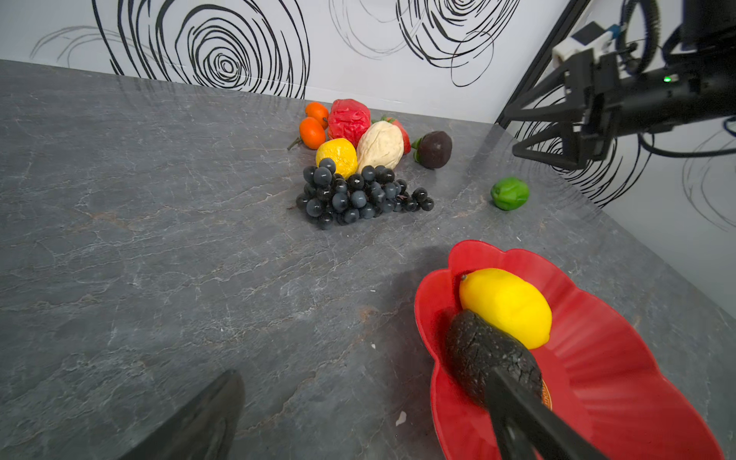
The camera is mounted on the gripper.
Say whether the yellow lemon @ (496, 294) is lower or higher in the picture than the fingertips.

higher

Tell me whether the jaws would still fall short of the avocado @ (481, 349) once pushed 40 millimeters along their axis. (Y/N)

Y

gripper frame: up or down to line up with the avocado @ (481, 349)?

down

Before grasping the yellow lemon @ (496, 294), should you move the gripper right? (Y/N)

Y

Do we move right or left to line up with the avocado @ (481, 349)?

right

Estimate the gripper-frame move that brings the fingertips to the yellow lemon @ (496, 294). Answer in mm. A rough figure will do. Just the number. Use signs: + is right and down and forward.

117, 61, 118

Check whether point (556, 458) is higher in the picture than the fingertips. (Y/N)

N

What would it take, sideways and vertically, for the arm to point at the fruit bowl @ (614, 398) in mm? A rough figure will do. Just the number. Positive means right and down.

233, 150

